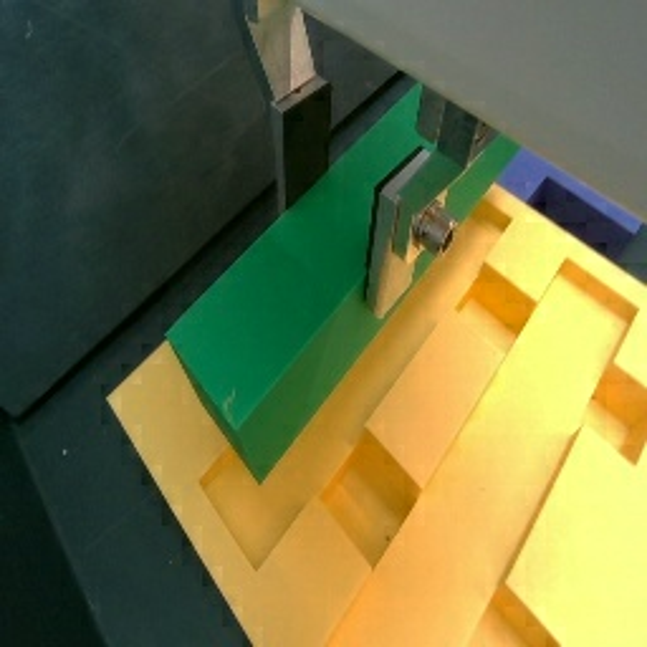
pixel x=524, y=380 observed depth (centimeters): 19.9
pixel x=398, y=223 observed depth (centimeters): 10.9
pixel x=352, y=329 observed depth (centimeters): 14.3
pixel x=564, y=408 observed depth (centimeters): 19.3
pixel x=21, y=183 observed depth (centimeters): 23.8
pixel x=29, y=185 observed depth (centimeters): 24.1
